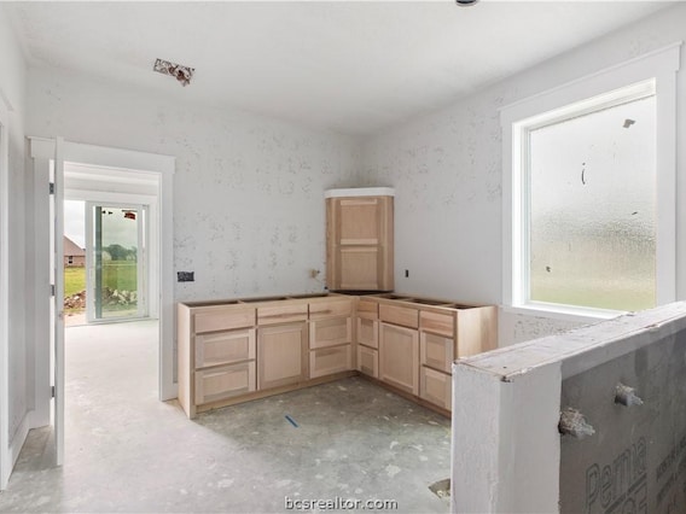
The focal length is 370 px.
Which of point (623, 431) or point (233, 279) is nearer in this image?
point (623, 431)

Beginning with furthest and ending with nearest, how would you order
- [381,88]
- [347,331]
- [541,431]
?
[347,331] > [381,88] > [541,431]

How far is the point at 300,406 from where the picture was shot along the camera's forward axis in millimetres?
3130

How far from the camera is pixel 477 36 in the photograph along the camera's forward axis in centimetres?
238

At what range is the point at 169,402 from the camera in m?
3.20

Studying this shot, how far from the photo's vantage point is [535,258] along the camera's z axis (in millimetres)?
2921

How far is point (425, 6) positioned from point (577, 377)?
82.8 inches

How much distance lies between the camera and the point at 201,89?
10.3 ft

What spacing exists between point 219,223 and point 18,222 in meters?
1.46

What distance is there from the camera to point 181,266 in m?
3.34

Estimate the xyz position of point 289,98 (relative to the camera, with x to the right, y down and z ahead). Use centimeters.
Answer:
(-49, -144, 333)

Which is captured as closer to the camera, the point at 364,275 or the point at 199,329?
the point at 199,329

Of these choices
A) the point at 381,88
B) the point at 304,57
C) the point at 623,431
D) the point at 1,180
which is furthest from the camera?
the point at 381,88

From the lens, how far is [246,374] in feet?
10.4

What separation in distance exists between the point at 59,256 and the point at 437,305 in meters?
2.85

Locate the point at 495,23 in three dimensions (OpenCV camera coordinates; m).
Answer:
(0.93, -1.42, 2.24)

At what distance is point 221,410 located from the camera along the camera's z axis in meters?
3.04

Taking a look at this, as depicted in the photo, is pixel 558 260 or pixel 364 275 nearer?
pixel 558 260

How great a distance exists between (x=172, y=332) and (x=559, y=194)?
339 centimetres

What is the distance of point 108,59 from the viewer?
2.65 meters

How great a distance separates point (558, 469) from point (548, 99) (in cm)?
268

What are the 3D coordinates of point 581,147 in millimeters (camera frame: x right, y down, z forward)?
(1701, -780, 2643)

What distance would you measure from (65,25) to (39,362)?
235cm
